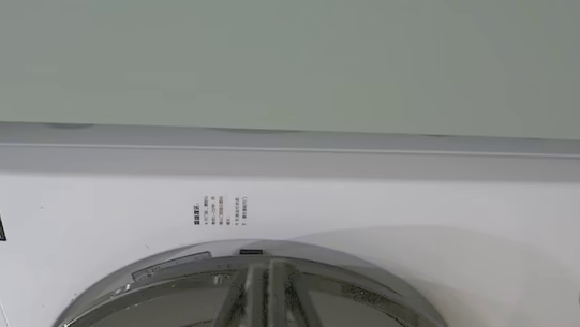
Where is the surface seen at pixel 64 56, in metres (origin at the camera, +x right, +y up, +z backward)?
(-0.163, 0.077, -0.375)

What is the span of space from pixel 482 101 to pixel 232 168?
205mm

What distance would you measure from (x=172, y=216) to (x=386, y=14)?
9.06 inches

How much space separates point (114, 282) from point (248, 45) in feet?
0.799

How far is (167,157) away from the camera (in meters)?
0.432

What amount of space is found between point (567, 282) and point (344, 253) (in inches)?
9.21

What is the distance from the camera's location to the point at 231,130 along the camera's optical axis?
455 mm

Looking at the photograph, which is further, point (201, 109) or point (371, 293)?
point (371, 293)

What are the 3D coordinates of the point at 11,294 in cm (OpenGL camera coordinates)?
(-27.0, -12.7, -48.6)

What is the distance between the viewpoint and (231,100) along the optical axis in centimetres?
39.9

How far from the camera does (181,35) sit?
0.373 m

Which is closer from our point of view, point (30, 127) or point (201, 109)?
point (201, 109)

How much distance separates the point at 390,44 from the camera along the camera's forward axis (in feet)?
1.288

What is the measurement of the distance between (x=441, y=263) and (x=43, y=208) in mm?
359

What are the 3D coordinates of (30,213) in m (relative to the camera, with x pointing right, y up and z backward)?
(-0.225, -0.044, -0.440)

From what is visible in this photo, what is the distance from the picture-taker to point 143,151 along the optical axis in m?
0.434

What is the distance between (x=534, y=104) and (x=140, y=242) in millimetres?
343

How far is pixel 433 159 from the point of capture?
460mm

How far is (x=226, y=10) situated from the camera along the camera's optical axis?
0.368 meters

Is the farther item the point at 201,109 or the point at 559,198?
the point at 559,198

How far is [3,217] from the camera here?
442 millimetres
